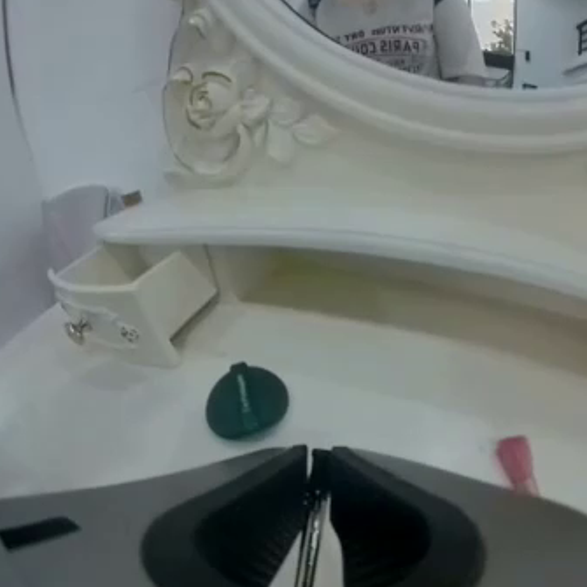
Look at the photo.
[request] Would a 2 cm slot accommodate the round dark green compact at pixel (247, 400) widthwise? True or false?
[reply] False
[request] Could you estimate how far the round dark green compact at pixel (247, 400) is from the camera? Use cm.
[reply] 15.7 cm
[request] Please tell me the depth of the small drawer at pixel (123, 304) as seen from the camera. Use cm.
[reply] 15.7 cm
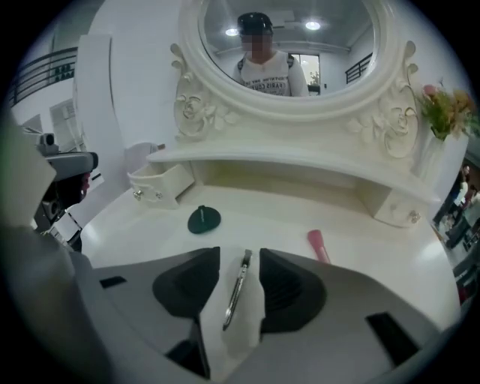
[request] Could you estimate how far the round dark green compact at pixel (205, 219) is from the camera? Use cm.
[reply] 16.8 cm
